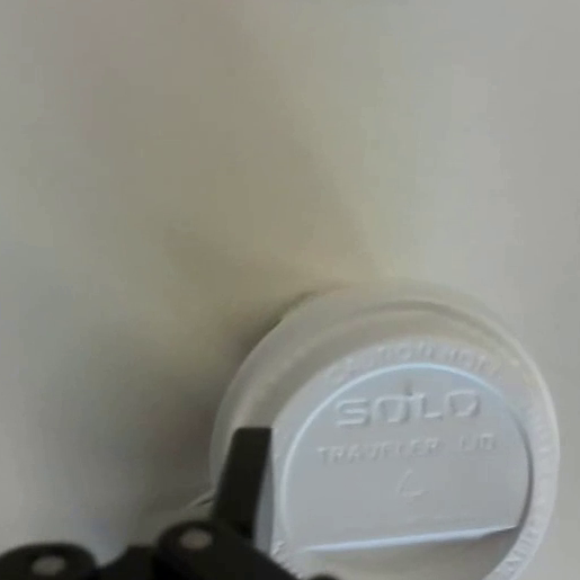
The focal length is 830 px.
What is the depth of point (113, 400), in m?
0.316
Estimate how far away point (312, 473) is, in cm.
19.2
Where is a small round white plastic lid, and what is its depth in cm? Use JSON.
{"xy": [393, 385], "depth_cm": 19.0}
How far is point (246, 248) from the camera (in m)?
0.305
